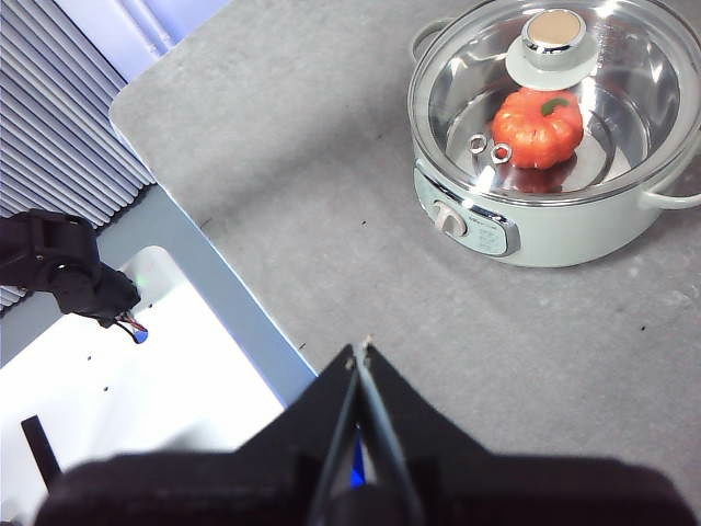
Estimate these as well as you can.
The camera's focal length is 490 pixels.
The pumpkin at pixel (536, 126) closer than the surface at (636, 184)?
No
